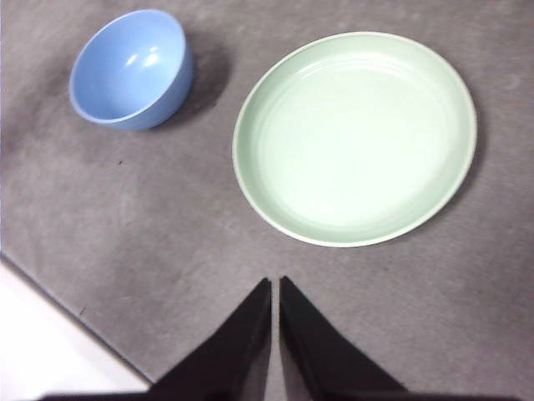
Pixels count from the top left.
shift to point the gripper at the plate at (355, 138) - 0.073 metres to the right, then 0.000 metres up
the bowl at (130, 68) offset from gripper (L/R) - 0.166 metres to the left
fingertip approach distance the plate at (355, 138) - 0.233 metres
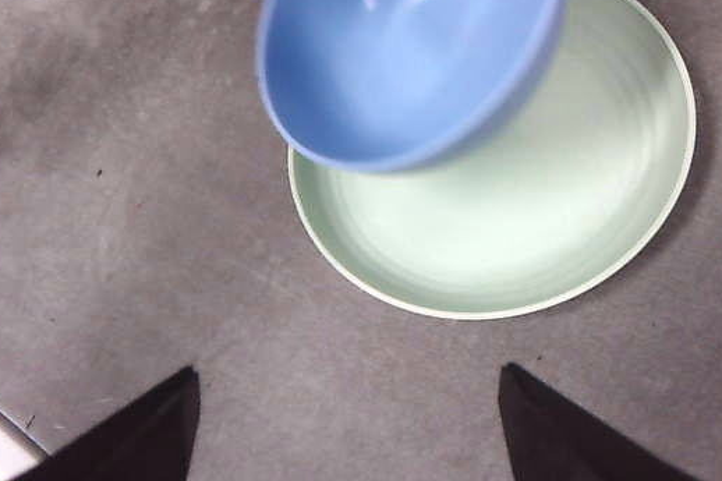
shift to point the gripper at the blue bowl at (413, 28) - 0.029 metres to the right, then 0.056 metres up
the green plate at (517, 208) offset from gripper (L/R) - 0.087 metres to the right
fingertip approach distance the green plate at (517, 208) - 0.200 metres
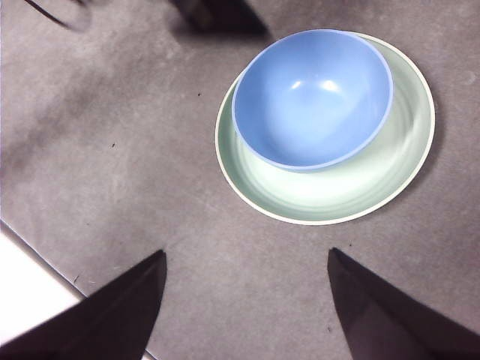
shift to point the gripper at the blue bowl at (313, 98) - 0.069 metres to the right, then 0.023 metres up
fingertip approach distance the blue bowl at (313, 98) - 0.251 metres
